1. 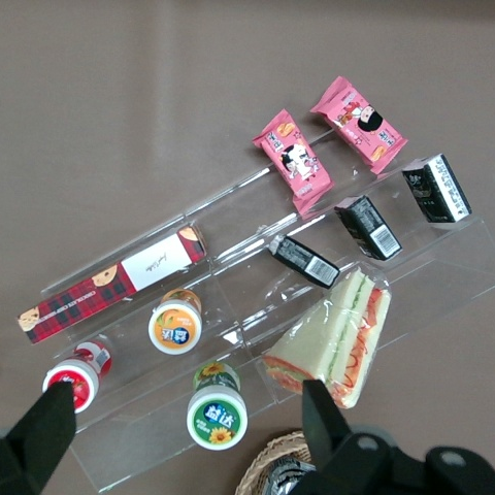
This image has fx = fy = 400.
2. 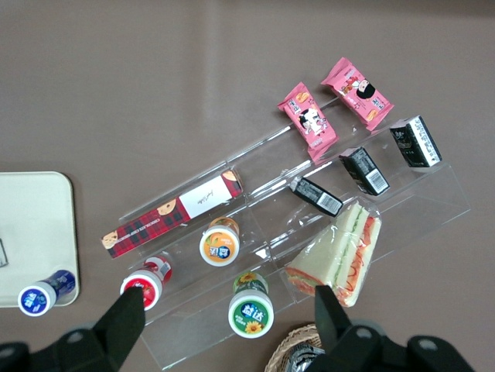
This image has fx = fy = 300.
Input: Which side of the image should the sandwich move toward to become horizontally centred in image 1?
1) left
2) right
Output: 1)
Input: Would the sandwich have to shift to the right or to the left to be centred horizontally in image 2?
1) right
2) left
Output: 2)
